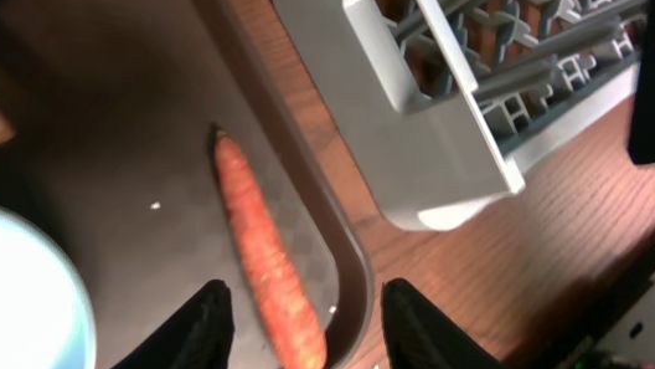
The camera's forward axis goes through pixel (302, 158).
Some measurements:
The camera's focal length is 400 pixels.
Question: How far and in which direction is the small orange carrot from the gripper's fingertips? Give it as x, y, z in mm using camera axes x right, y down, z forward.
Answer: -17, 16, 101

